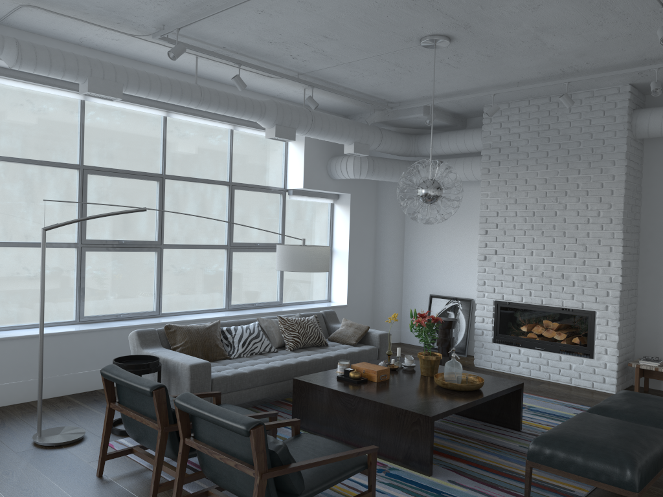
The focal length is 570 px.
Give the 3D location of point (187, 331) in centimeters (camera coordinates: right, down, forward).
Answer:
(-128, 74, 510)

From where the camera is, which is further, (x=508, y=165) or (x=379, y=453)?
(x=508, y=165)

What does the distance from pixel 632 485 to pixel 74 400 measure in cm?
445

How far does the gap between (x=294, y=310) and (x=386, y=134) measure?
2.58m

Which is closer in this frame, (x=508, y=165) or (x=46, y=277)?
(x=508, y=165)

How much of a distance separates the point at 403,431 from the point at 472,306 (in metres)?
4.20

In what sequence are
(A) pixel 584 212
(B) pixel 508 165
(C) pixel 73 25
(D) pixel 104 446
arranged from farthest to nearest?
(B) pixel 508 165, (A) pixel 584 212, (C) pixel 73 25, (D) pixel 104 446

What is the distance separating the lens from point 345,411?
13.8 ft

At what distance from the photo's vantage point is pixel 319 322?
650 centimetres

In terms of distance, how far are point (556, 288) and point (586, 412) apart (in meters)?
2.88

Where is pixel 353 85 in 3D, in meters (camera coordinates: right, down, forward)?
(0.25, -1.80, 6.33)

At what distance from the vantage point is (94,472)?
364 centimetres

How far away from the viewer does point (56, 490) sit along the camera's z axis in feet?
11.0

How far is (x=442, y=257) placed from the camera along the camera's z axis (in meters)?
8.11

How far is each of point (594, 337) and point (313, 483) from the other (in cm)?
432

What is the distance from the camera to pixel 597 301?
20.0 feet

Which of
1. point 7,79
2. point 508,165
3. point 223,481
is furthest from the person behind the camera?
point 508,165

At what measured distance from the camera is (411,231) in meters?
8.47

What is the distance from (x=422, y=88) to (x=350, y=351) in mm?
2993

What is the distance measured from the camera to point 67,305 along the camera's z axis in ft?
62.8

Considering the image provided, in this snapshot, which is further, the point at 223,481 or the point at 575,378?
the point at 575,378

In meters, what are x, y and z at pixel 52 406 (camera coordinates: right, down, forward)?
(-2.41, 1.36, 4.96)

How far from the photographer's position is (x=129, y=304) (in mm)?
21682
